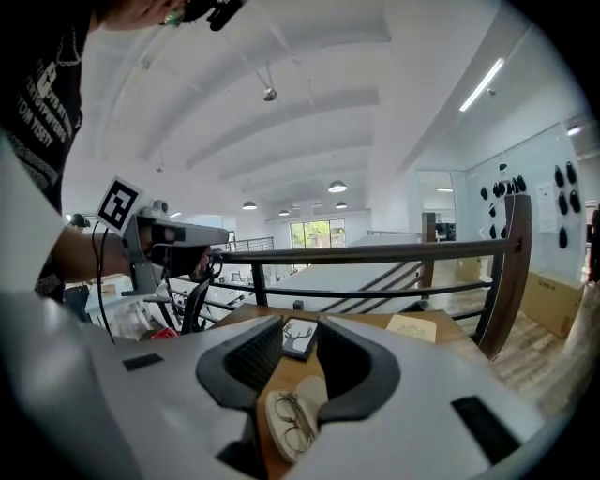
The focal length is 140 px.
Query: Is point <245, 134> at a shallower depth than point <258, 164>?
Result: yes
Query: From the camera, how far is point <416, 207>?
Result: I'd say 2.35 m.
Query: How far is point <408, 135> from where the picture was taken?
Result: About 1.37 m.
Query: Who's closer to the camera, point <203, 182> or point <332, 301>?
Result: Going with point <332, 301>.
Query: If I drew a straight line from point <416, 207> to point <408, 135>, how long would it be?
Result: The distance is about 1.52 m.
